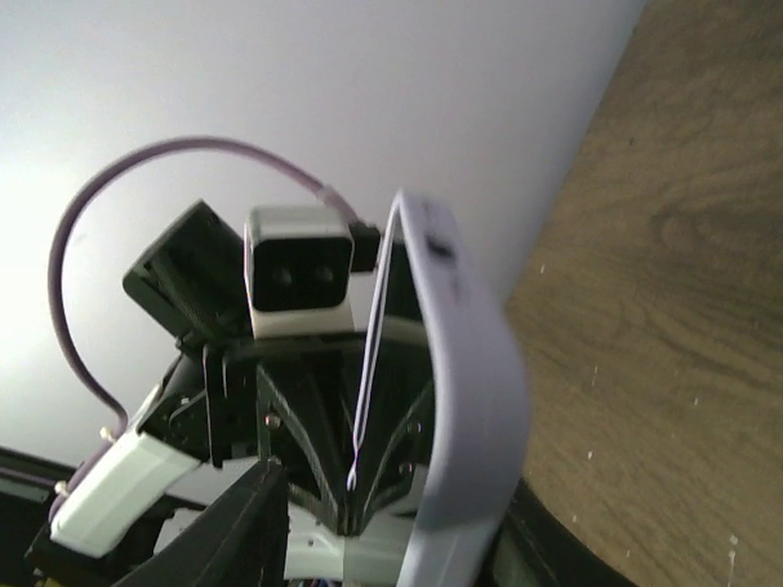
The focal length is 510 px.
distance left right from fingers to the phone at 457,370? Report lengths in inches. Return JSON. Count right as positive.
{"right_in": 0.4}
